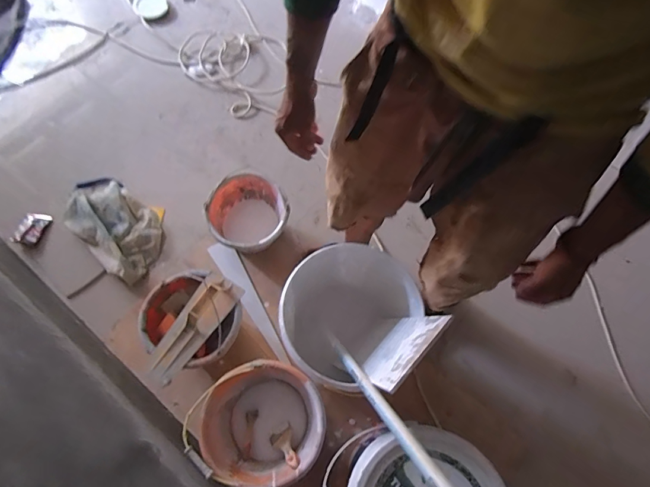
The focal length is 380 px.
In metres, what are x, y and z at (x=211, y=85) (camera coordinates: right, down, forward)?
(-0.430, -0.598, 1.449)

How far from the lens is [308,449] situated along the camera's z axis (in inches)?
34.85

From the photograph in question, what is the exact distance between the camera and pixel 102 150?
137.7cm

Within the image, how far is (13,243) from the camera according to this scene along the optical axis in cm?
120.2

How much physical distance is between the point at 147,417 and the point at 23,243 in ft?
2.493

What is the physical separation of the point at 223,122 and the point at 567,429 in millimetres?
1461

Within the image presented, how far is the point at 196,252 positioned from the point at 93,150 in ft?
1.863

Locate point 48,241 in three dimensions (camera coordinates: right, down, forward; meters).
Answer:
(-0.912, -0.007, 1.263)

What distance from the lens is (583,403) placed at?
110.6cm

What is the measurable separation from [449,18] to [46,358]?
0.980 metres

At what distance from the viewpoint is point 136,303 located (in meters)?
1.151

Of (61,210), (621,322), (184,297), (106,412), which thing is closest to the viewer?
(106,412)

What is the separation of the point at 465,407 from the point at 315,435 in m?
0.468

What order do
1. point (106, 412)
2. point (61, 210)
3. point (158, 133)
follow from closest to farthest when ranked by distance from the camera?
point (106, 412) < point (61, 210) < point (158, 133)

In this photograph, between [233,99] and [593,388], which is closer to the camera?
[593,388]

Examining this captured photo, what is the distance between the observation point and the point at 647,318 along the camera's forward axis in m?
1.504

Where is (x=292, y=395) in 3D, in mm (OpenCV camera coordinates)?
(-90, 422, 1063)

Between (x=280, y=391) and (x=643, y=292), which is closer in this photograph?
(x=280, y=391)

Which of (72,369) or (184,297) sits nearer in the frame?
(72,369)

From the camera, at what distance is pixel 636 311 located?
1.544 meters

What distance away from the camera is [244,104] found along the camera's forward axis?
4.691 feet

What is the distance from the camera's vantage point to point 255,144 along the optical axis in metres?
1.380

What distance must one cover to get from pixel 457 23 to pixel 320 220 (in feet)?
3.132
